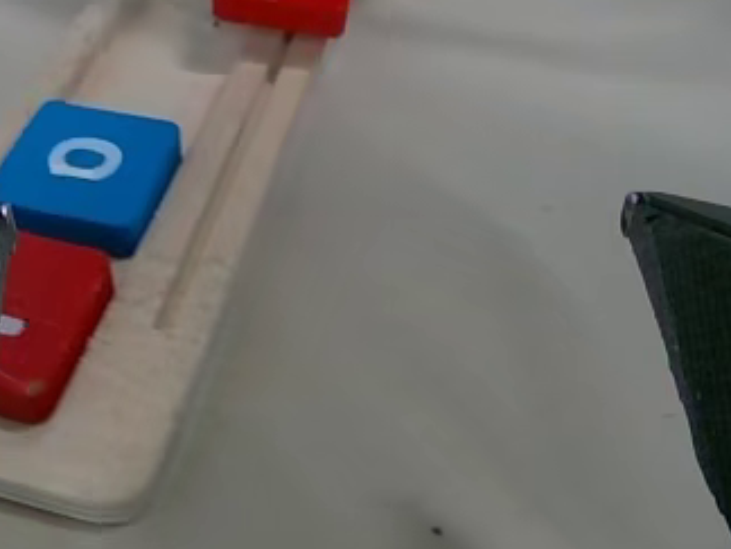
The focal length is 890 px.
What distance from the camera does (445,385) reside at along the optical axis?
150mm

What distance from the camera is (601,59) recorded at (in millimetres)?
221

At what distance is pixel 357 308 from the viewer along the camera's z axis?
6.27 inches

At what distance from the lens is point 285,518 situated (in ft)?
0.430

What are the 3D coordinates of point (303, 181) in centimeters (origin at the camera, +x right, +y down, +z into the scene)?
(-1.3, -1.9, 18.0)

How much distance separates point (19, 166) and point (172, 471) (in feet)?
0.227

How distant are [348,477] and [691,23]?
0.163 m

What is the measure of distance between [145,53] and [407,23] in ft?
0.220

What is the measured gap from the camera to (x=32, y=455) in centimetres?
12.9

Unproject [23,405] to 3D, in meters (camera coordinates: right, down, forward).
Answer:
(-0.052, 0.020, 0.131)

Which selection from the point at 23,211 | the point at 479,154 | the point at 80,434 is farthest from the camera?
the point at 479,154

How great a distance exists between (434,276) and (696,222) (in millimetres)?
75

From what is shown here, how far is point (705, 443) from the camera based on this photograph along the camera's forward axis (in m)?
0.094

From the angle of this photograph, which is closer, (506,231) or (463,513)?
(463,513)

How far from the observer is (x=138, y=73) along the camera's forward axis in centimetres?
19.7

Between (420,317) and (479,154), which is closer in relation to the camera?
(420,317)

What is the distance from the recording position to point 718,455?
9.2cm

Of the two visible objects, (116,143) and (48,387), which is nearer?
(48,387)

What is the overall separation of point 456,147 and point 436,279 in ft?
0.130

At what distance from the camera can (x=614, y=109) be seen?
20.7cm

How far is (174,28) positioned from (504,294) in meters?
0.107

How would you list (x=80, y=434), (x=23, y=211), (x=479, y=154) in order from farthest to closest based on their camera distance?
(x=479, y=154) → (x=23, y=211) → (x=80, y=434)

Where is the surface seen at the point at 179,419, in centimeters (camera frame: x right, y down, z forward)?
(-2.9, 2.2, 13.9)
